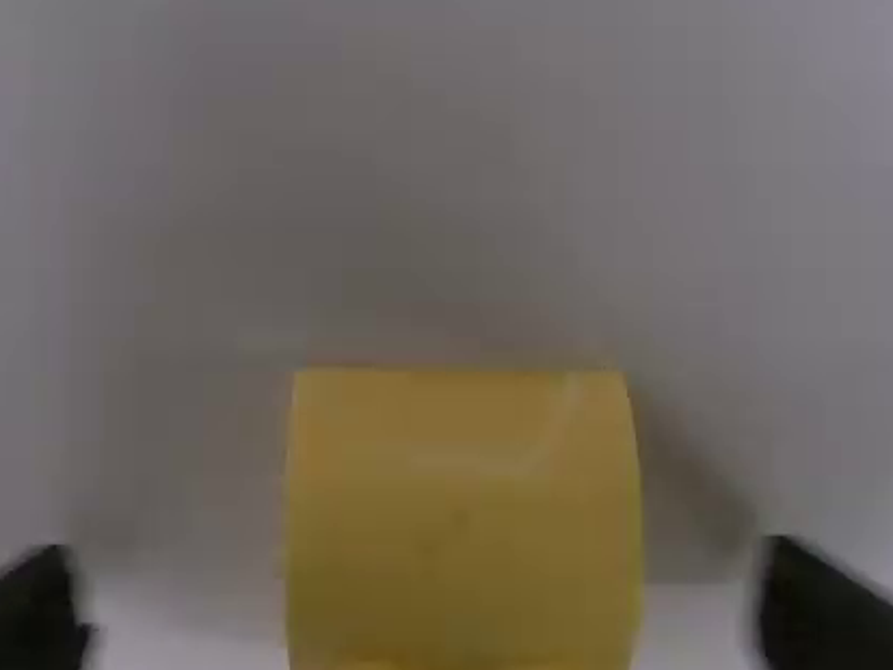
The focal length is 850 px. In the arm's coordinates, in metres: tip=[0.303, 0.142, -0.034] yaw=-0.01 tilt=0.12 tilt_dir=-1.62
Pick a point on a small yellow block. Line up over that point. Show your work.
Small yellow block: pixel (465, 515)
Spot straight below the gripper: (419, 588)
Gap right in the image ≈ 0.004 m
Gap up in the image ≈ 0.021 m
Image right, in the arm's axes = (cos(yaw), sin(yaw)) = (cos(-0.01), sin(-0.01)) = (1.000, -0.010)
Image up, in the arm's axes = (-sin(yaw), cos(yaw)) = (0.010, 1.000)
Move = gap right × image right + gap up × image up = 0.004 × (1.000, -0.010) + 0.021 × (0.010, 1.000) = (0.004, 0.021) m
Goal = tip + move = (0.303, 0.142) + (0.004, 0.021) = (0.307, 0.163) m
Length of the move = √(0.004² + 0.021²) = 0.021 m
Already lined up (within 0.02 m)? 0.021 ≥ 0.02, so no
